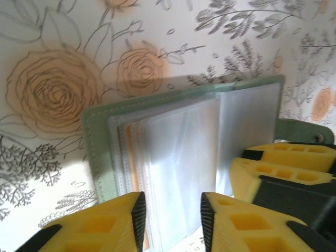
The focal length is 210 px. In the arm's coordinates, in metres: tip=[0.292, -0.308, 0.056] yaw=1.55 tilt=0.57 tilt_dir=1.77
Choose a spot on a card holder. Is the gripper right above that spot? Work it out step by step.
Card holder: pixel (98, 157)
Going straight down, the gripper lands at: (143, 169)
Offset right in the picture ≈ -0.022 m
Offset up in the picture ≈ 0.013 m
Picture right, in the arm's axes = (cos(yaw), sin(yaw)) = (cos(1.55), sin(1.55)) = (0.021, 1.000)
Picture up, in the arm's axes = (-sin(yaw), cos(yaw)) = (-1.000, 0.021)
Move = offset right * picture right + offset up * picture up = -0.022 * (0.021, 1.000) + 0.013 * (-1.000, 0.021) = (-0.013, -0.022) m
Target = tip + move = (0.292, -0.308) + (-0.013, -0.022) = (0.279, -0.330) m
Length of the move = sqrt((-0.013)^2 + (-0.022)^2) = 0.026 m
Lined up (within 0.02 m)? 0.026 >= 0.02, so no
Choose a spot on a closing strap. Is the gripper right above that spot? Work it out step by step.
Closing strap: pixel (307, 134)
Going straight down, the gripper lands at: (143, 169)
Offset right in the picture ≈ 0.140 m
Offset up in the picture ≈ -0.001 m
Picture right, in the arm's axes = (cos(yaw), sin(yaw)) = (cos(1.55), sin(1.55)) = (0.021, 1.000)
Picture up, in the arm's axes = (-sin(yaw), cos(yaw)) = (-1.000, 0.021)
Move = offset right * picture right + offset up * picture up = 0.140 * (0.021, 1.000) + (-0.001) * (-1.000, 0.021) = (0.004, 0.140) m
Target = tip + move = (0.292, -0.308) + (0.004, 0.140) = (0.296, -0.168) m
Length of the move = sqrt(0.004^2 + 0.140^2) = 0.140 m
Lined up (within 0.02 m)? 0.140 >= 0.02, so no
